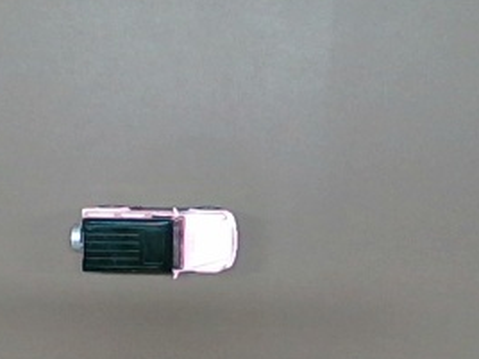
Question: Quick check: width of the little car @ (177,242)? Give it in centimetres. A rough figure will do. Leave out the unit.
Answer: 5

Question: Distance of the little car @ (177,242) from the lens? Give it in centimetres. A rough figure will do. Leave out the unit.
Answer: 54

